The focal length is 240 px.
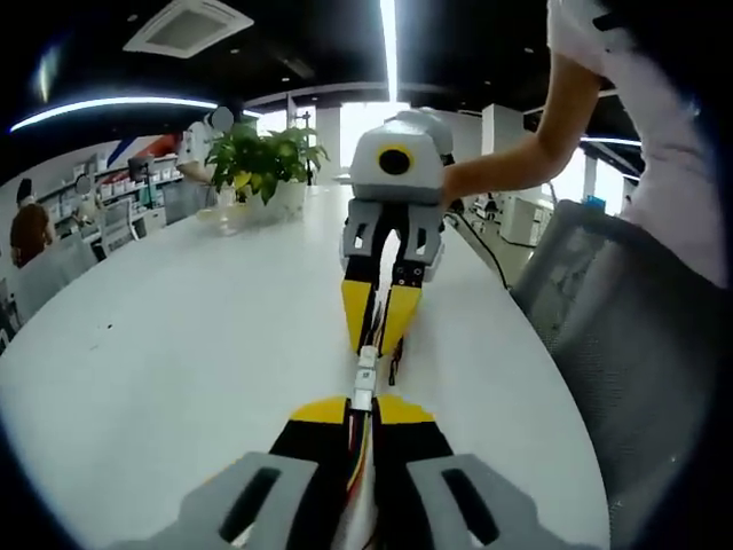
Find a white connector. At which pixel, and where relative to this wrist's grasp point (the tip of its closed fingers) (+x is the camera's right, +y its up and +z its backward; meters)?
[363,398], offset (0.001, -0.010, 0.007)

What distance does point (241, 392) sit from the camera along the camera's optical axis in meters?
0.17

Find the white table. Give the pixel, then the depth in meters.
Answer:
(172, 344), 0.206 meters

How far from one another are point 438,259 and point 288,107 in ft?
6.94

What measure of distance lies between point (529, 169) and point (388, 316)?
0.32 meters

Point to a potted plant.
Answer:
(269, 160)

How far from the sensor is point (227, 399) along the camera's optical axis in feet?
0.52

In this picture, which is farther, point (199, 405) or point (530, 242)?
point (530, 242)

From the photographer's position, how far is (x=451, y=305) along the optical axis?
0.963ft

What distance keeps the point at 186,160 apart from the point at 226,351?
4.697ft

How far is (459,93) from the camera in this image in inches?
141.48

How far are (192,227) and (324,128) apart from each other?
538.9 centimetres

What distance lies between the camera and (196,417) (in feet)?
0.45

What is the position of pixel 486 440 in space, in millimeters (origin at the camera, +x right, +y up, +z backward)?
(87, -113, -131)

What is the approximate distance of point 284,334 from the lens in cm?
24.2

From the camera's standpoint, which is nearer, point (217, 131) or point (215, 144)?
point (215, 144)

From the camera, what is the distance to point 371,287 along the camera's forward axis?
17.1 centimetres

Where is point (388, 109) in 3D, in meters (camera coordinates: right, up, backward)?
(0.536, 4.025, -4.534)

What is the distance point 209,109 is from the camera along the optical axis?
3.50 m

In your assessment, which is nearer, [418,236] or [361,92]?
[418,236]

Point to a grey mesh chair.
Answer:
[619, 344]
